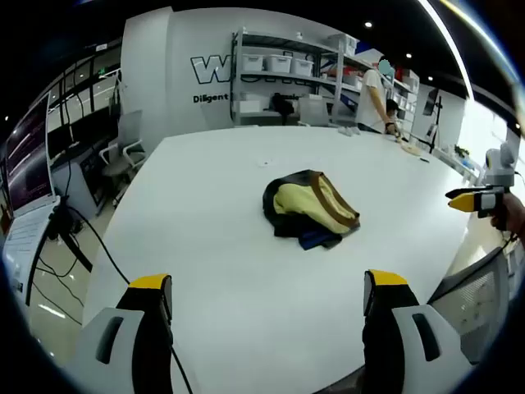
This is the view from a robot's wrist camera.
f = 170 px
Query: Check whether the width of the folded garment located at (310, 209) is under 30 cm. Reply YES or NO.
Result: YES
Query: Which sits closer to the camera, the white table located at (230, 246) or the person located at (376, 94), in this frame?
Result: the white table
